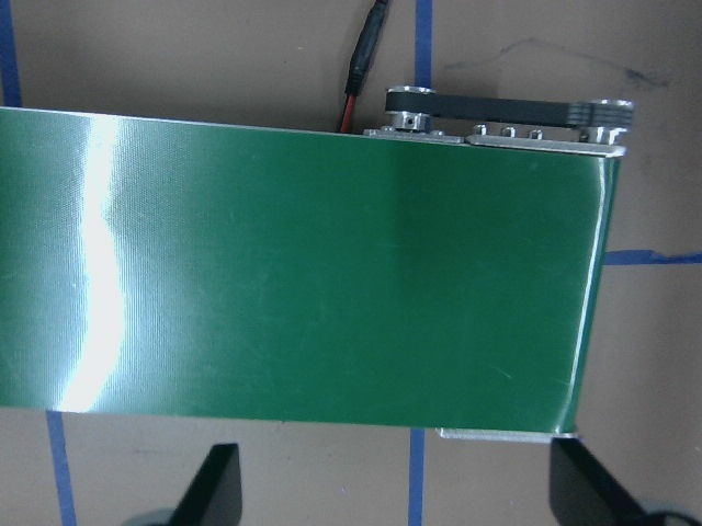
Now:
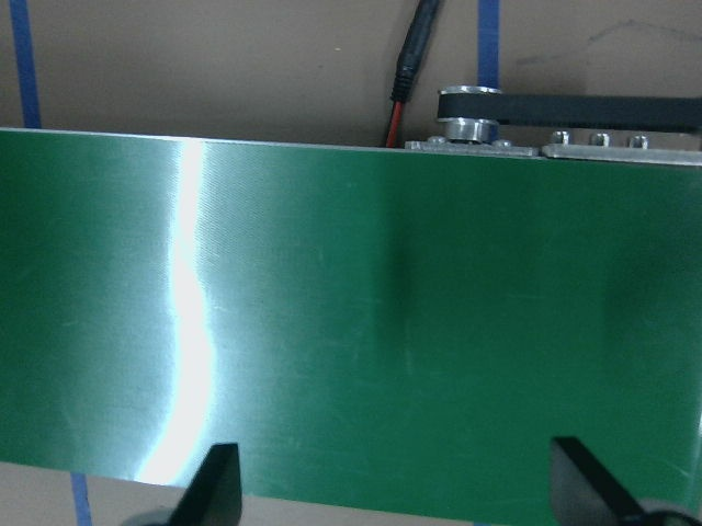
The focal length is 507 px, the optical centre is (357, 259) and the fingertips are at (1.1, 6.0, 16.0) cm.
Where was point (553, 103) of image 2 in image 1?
[475, 103]
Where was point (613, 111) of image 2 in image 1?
[518, 111]
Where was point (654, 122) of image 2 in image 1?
[547, 120]
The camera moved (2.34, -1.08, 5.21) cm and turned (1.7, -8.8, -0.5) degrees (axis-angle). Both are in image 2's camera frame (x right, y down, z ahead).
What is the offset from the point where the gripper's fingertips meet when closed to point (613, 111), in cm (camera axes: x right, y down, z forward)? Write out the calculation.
Match in image 1: (518, 111)
Lens distortion: small
Without the rotation = (518, 111) rotated by (-1.7, 8.8, 0.5) degrees = (608, 120)
Shift in y = 120 − 111 = 9 px, too small to triangulate
Depth ≈ 19.3 cm
Right of the camera = (x − centre x) × depth / focal length = (613 − 357) × 19.3 / 507 = 9.7 cm
Down from the camera = (y − centre y) × depth / focal length = (111 − 259) × 19.3 / 507 = -5.6 cm
From the fingertips = (right, down, depth) − fingertips = (9.7, -5.6, 19.3) − (1.1, 6.0, 16.0) = (8.6, -11.6, 3.3) cm
Between the fingers? no
